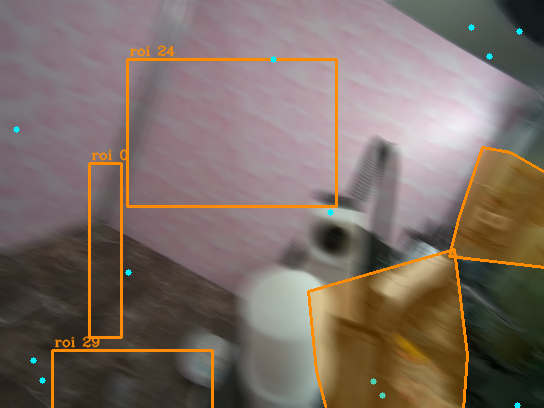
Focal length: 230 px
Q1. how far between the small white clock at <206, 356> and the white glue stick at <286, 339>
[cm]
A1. 50.4 cm

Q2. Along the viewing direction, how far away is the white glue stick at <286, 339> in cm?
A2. 5.2 cm

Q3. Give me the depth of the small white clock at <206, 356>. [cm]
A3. 46.5 cm

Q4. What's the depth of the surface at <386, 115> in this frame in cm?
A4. 68.0 cm

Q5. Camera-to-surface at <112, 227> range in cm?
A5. 80.0 cm

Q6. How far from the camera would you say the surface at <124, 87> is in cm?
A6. 63.7 cm

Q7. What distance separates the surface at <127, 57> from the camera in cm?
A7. 60.4 cm

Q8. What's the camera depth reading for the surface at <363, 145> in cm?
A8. 70.1 cm

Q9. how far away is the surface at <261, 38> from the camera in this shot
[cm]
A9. 66.9 cm

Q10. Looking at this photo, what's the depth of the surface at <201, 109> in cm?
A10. 71.6 cm

